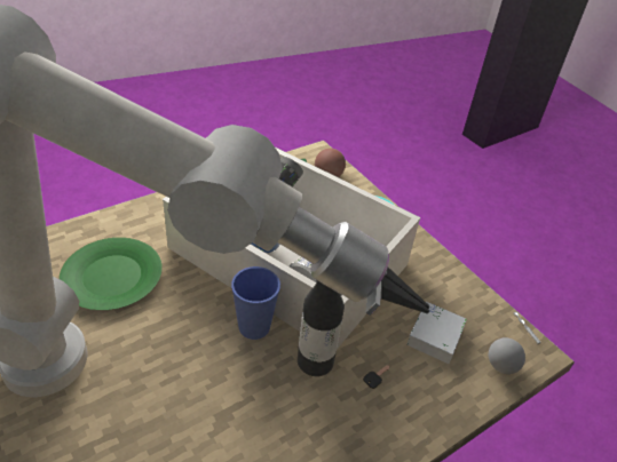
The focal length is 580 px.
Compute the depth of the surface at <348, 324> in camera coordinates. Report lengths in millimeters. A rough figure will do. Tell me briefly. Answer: About 955 millimetres.
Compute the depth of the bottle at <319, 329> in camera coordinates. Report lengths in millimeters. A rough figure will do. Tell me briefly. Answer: About 845 millimetres.
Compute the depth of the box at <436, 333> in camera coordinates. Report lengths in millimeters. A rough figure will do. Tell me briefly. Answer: About 972 millimetres.
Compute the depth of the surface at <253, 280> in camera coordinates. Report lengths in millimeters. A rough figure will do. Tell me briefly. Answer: About 954 millimetres.
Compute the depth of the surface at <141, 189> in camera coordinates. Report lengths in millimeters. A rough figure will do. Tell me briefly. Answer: About 2627 millimetres.
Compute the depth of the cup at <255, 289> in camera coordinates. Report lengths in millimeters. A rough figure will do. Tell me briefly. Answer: About 967 millimetres.
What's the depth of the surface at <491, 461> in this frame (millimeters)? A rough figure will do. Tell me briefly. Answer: I'd say 1820 millimetres.
